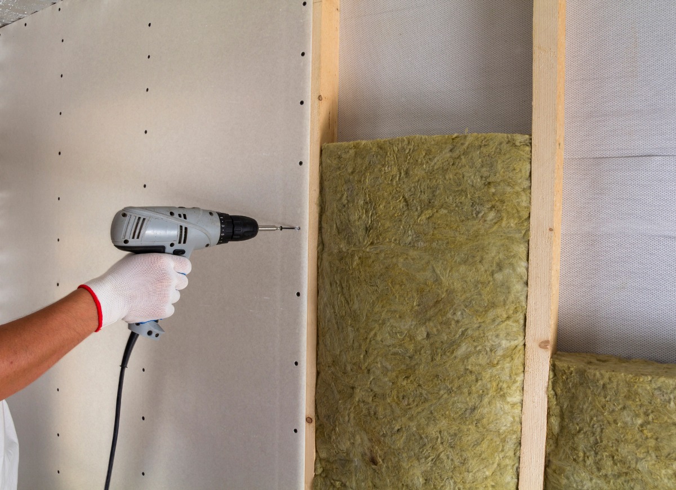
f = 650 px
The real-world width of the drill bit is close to 0.8 cm.
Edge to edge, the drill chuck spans 4.4 cm.
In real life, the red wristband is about 6.9 cm long.
